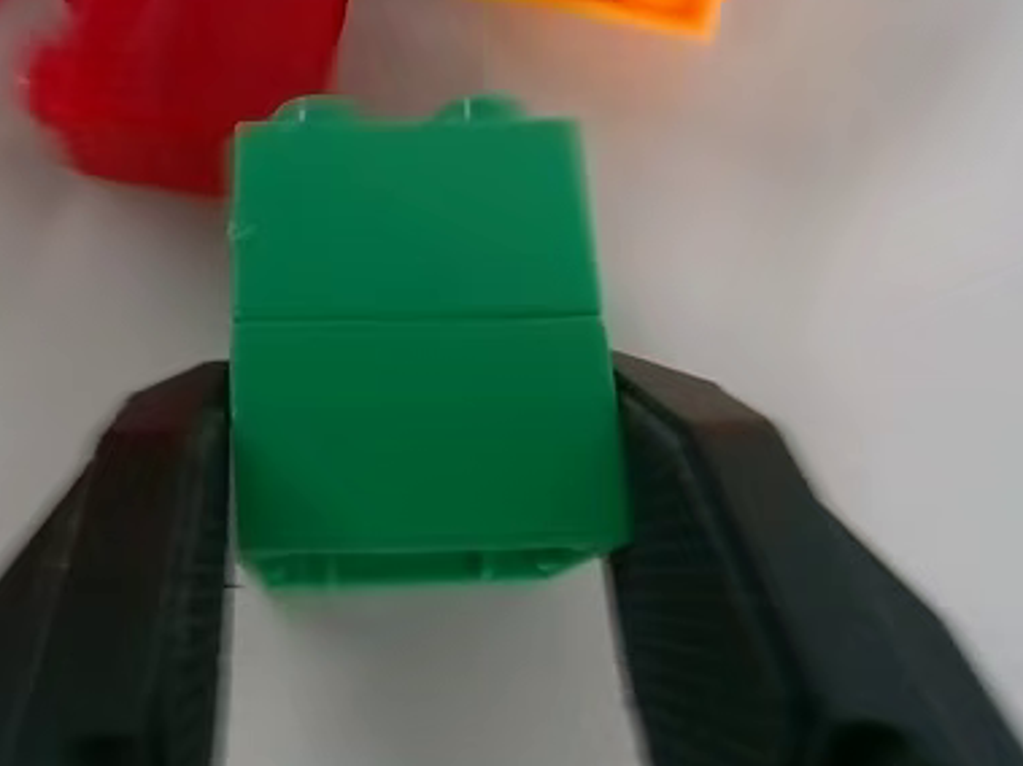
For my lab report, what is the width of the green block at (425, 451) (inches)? about 0.9 inches
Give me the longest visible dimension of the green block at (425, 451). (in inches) about 1.2 inches
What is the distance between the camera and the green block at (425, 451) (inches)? about 3.4 inches
